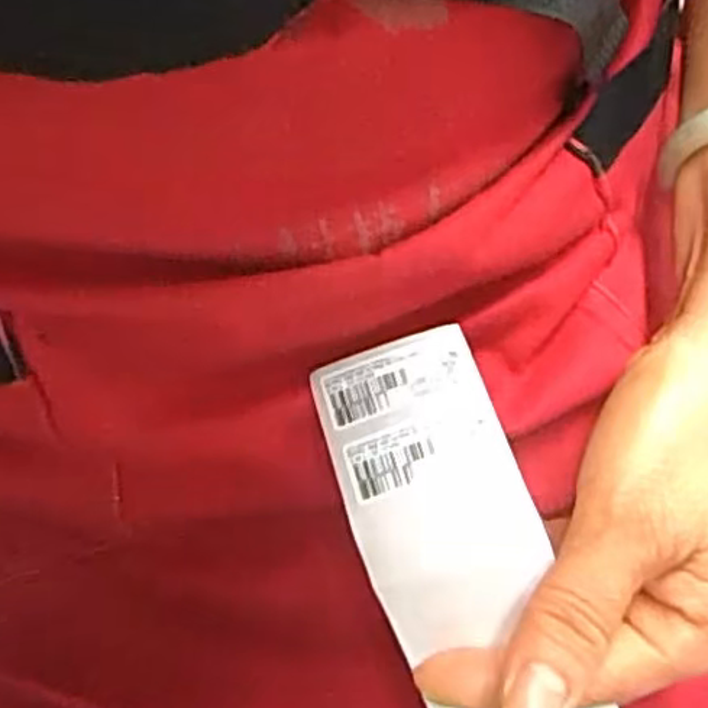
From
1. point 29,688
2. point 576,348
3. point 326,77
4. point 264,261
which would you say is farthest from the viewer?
point 29,688

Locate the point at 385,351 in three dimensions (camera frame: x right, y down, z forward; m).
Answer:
(0.011, -0.002, 0.283)

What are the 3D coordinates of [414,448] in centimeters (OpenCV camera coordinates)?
(1.9, 2.7, 26.8)

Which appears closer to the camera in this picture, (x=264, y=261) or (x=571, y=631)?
(x=571, y=631)

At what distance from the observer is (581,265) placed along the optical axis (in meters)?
0.313

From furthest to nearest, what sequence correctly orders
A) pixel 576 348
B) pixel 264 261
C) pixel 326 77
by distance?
1. pixel 576 348
2. pixel 264 261
3. pixel 326 77

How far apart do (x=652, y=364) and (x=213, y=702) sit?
0.243 metres

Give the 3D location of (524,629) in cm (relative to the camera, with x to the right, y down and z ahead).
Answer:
(4.3, 6.8, 22.9)

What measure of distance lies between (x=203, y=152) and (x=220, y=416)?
0.306ft

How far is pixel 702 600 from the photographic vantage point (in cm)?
22.7

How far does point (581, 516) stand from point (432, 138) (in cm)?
11.2

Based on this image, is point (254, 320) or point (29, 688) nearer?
point (254, 320)

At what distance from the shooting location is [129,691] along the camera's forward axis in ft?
1.232

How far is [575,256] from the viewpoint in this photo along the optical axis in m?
0.309

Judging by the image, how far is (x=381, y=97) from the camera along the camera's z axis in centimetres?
23.1

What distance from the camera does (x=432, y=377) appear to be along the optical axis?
277mm

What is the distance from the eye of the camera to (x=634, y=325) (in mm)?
322

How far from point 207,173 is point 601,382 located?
0.161 m

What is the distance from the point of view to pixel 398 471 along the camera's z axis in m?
0.267

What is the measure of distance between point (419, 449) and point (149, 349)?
0.277ft

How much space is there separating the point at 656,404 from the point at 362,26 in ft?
0.407

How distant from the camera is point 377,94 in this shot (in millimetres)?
230
